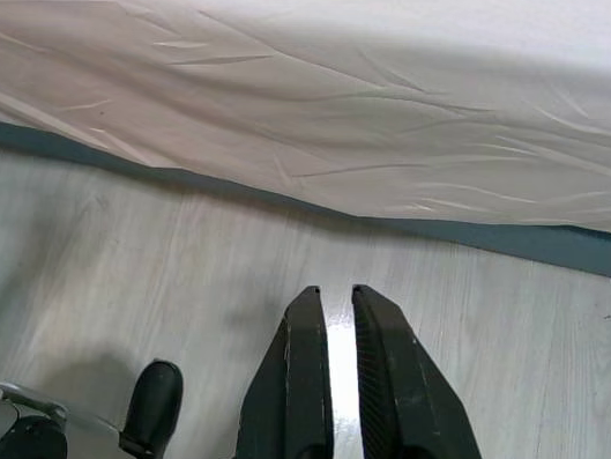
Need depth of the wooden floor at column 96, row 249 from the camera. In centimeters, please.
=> 72.3 cm.
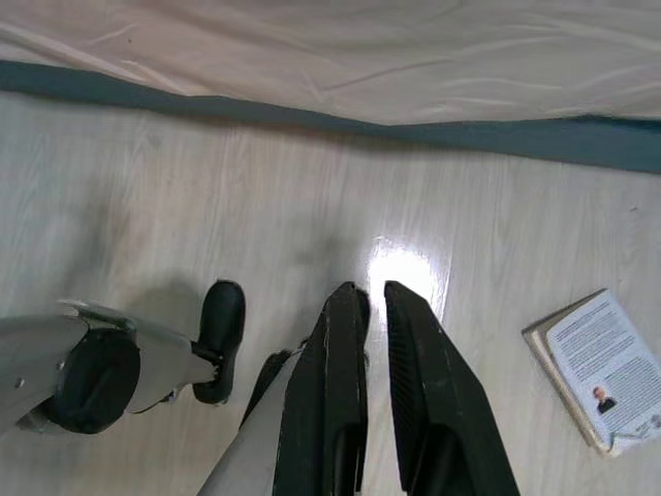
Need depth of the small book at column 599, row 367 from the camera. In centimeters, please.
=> 62.3 cm.
